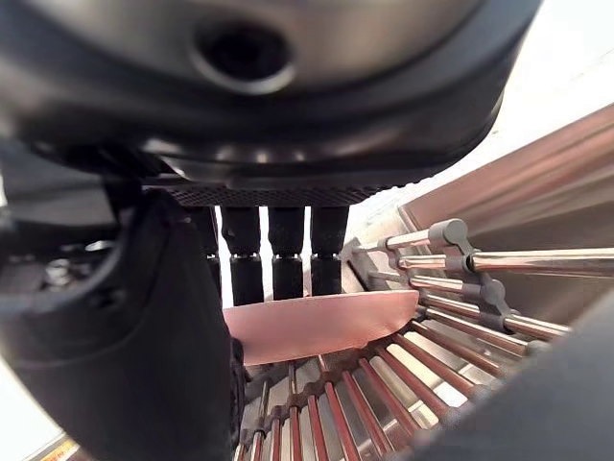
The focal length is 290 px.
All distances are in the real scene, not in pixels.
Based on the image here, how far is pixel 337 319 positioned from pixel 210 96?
0.09 m

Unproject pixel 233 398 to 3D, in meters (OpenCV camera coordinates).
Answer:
(-0.019, 0.041, 0.075)

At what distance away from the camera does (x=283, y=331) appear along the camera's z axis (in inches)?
4.41

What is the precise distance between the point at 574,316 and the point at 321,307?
224 mm

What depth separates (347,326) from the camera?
0.12 metres

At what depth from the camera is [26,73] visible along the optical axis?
0.131ft

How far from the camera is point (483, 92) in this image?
0.173ft

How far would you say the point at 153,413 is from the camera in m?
0.06

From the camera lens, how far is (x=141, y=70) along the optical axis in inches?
1.68

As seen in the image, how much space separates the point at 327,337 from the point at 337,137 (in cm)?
8.5

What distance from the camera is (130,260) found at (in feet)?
0.17

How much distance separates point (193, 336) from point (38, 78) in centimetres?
5.1

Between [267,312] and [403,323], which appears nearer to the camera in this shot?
[267,312]

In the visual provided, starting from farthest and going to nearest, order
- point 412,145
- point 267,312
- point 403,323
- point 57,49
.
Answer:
point 403,323
point 267,312
point 412,145
point 57,49

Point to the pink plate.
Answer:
(326, 325)

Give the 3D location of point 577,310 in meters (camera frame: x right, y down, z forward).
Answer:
(0.204, 0.053, 0.217)

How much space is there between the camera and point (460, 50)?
0.04 metres

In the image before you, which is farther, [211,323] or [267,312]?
[267,312]
